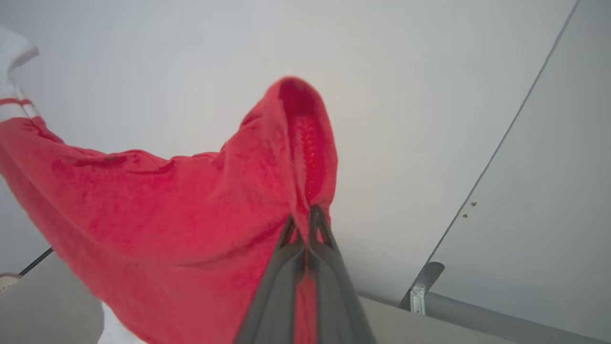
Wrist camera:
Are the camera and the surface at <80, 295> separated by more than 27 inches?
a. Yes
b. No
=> b.
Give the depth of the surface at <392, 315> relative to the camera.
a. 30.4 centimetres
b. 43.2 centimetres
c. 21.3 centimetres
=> b.
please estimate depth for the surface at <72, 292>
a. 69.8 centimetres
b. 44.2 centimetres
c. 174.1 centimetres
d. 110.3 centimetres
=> b.
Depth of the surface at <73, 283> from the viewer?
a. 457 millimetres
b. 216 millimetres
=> a.
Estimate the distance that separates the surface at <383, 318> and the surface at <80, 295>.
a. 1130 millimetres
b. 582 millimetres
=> b.
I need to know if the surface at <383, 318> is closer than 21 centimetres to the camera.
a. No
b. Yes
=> a.
